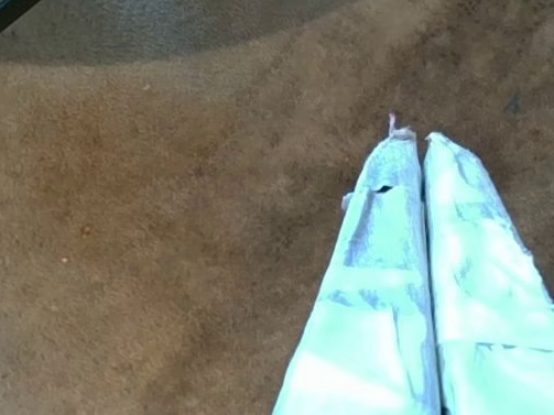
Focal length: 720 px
(1) What's the camera depth reading for point column 229, row 183?
A) 34.4 cm B) 59.9 cm C) 180.9 cm D) 104.1 cm
Solution: B
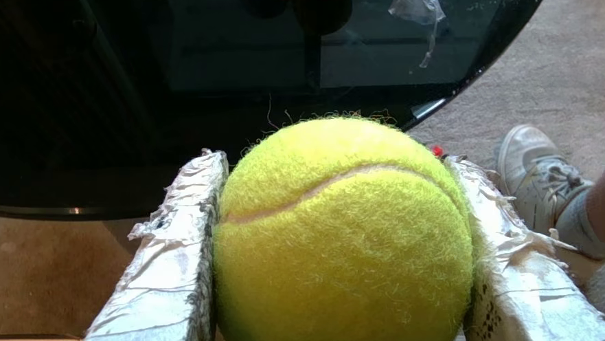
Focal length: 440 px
(2) What's the camera depth reading for point column 368, row 90?
A) 59.3 cm B) 37.2 cm
Solution: B
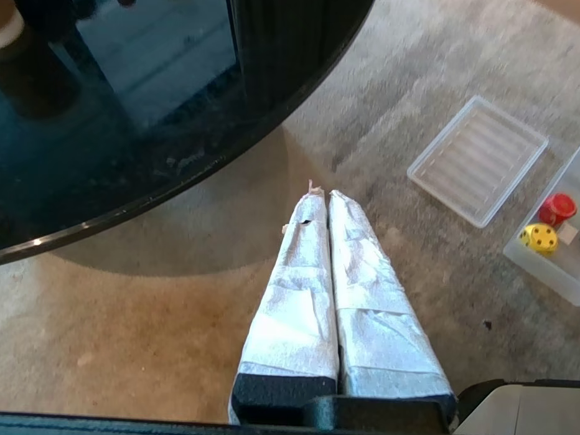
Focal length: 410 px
(3) What's the camera depth reading for point column 336, row 144?
A) 86.0 cm B) 125.6 cm C) 183.4 cm
Solution: A
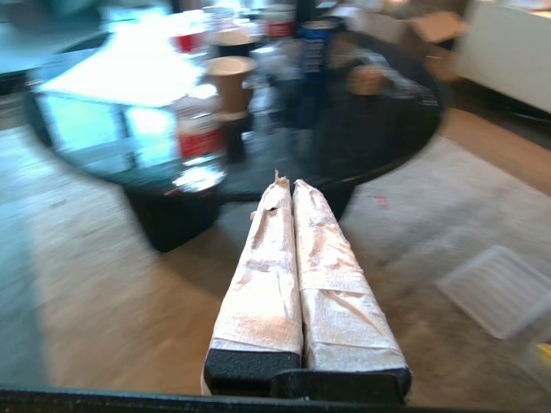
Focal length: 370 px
(4) What's the camera depth reading for point column 134, row 281?
A) 137.2 cm B) 95.1 cm
Solution: B
